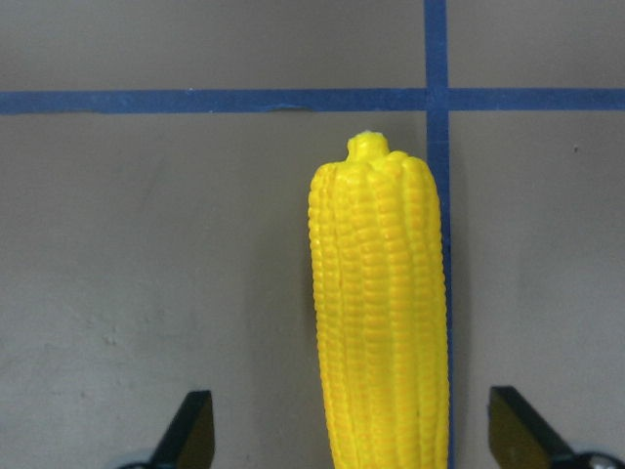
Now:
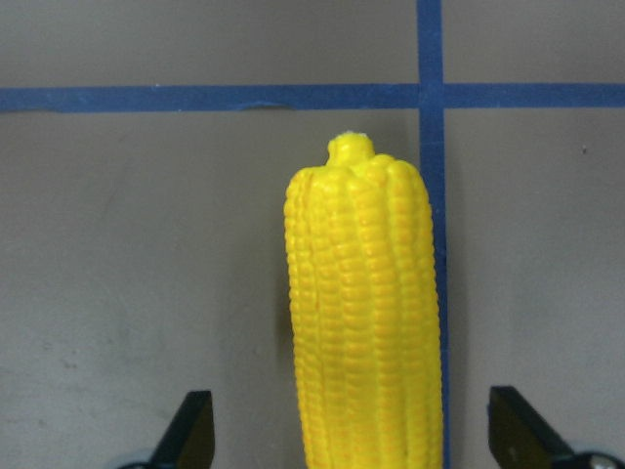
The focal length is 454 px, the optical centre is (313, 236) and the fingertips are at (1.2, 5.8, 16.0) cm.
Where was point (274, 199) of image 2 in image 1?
[296, 192]
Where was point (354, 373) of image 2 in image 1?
[373, 342]
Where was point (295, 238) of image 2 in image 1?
[319, 225]
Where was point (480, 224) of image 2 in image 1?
[482, 215]
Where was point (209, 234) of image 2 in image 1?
[238, 224]
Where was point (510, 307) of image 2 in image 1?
[508, 290]
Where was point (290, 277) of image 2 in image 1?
[313, 261]
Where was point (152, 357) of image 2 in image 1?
[185, 335]
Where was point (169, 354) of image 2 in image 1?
[200, 332]
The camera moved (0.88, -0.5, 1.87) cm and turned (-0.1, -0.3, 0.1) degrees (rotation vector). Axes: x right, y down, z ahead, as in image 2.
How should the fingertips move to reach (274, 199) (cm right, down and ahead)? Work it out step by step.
Same point in image 1: (296, 192)
Lens distortion: small
With the camera's turn undone = (296, 192) rotated by (0.1, 0.3, -0.1) degrees = (298, 191)
Disparity in x = 298 - 274 = 24 px
Pixels from centre = 298 - 313 = -15 px
Depth = (focal length * move right - pixels from centre * move ahead) / disparity = (454 * 0.88 - (-15) * 1.87) / 24 = (399.52 - (-28.05)) / 24 = 427.57 / 24 = 17.8 cm
Right of the camera = (x - centre x) * depth / focal length = (274 - 313) * 17.8 / 454 = -1.5 cm
Down from the camera = (y - centre y) * depth / focal length = (199 - 236) * 17.8 / 454 = -1.5 cm
From the fingertips = (right, down, depth) - fingertips = (-1.5, -1.5, 17.8) - (1.2, 5.8, 16.0) = (-2.7, -7.3, 1.8) cm
Between the fingers? no
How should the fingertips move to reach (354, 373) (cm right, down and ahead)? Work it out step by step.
Same point in image 1: (373, 342)
Lens distortion: small
With the camera's turn undone = (373, 342) rotated by (0.1, 0.3, -0.1) degrees = (376, 341)
Disparity in y = 341 - 373 = -32 px
Pixels from centre = 341 - 236 = 105 px
Depth = (focal length * move down - pixels from centre * move ahead) / disparity = (454 * (-0.5) - 105 * 1.87) / (-32) = (-227 - 196.35) / (-32) = -423.35 / (-32) = 13.2 cm
Right of the camera = (x - centre x) * depth / focal length = (354 - 313) * 13.2 / 454 = 1.2 cm
Down from the camera = (y - centre y) * depth / focal length = (373 - 236) * 13.2 / 454 = 4.0 cm
From the fingertips = (right, down, depth) - fingertips = (1.2, 4.0, 13.2) - (1.2, 5.8, 16.0) = (0.0, -1.8, -2.8) cm
Between the fingers? no
